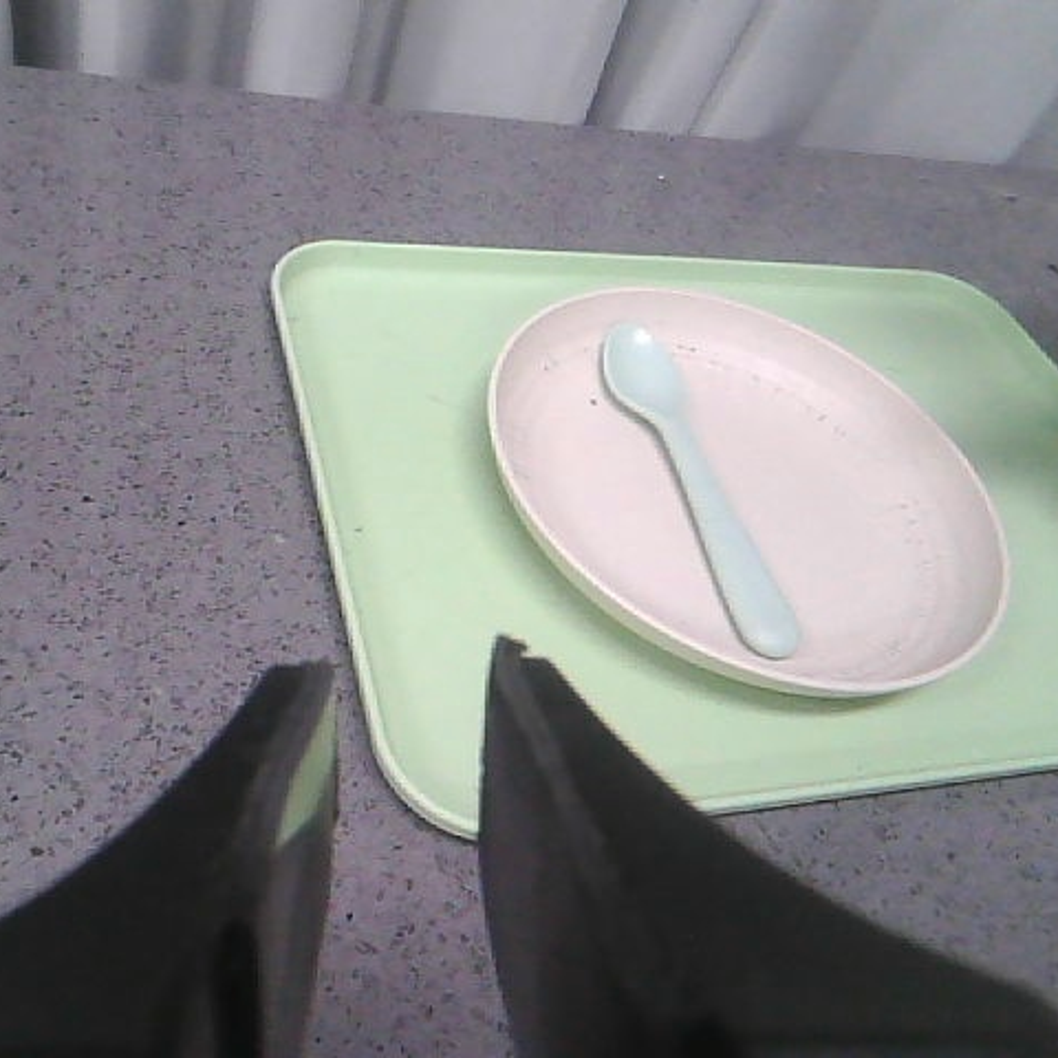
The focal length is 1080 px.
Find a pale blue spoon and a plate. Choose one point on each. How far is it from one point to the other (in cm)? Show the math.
Pale blue spoon: at (644, 384), depth ~ 44.0 cm
Plate: at (871, 519), depth ~ 42.6 cm
Difference across the image ~ 10.1 cm
Depth difference = 44.0 - 42.6 = 1.4 cm
Distance = sqrt(difference across the image**2 + depth difference**2) = sqrt(10.1**2 + 1.4**2) = 10.2 cm
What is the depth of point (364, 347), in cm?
43.6
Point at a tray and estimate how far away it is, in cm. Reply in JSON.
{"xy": [395, 331], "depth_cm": 44.7}
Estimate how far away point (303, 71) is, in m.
0.56
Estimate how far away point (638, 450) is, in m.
0.42
